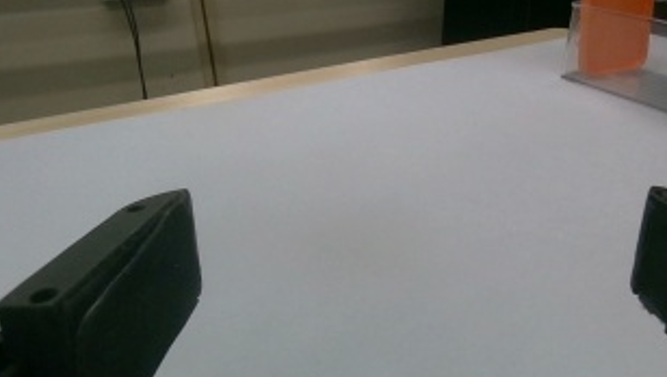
Question: How much extra distance from the camera does the point at [570, 72] have compared with the point at [393, 289]? (in centimeters)
Answer: 23.1 cm

Question: For this image, determine the depth of the case seen at [618, 1]. (in centimeters)
Answer: 42.4 cm

Question: Give me the depth of the point at [590, 37]. (in centimeters)
Answer: 42.1 cm

Question: Of the point at [375, 37] and the point at [148, 365], which is a longer way from the camera?
Answer: The point at [375, 37]

Question: For this image, determine the depth of the point at [440, 254]. (in centimeters)
Answer: 23.9 cm

